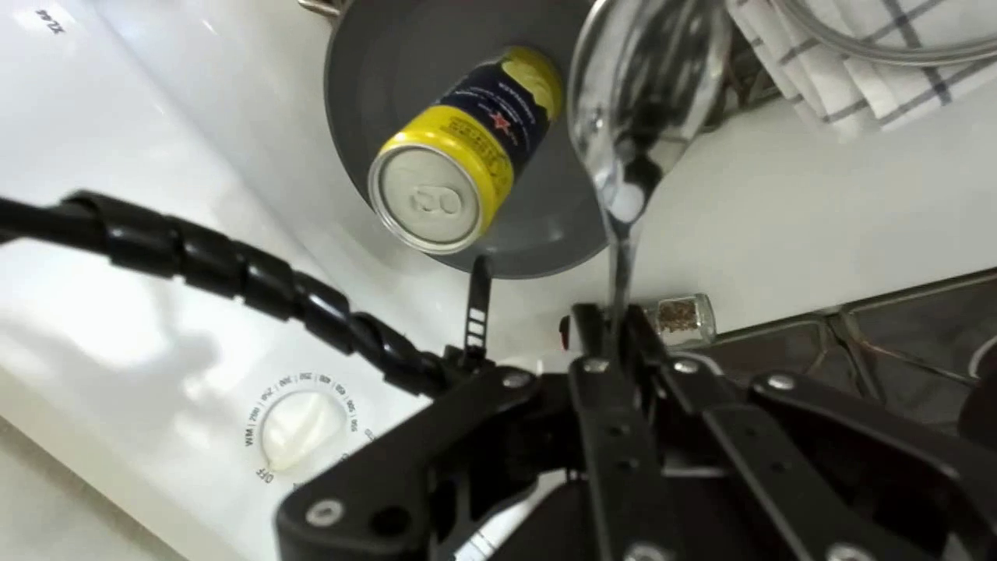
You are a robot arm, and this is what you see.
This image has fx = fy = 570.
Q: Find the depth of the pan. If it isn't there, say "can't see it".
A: 378 mm
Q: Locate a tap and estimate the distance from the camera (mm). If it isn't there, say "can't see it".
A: can't see it
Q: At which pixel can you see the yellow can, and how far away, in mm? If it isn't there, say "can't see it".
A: (x=475, y=148), 243 mm
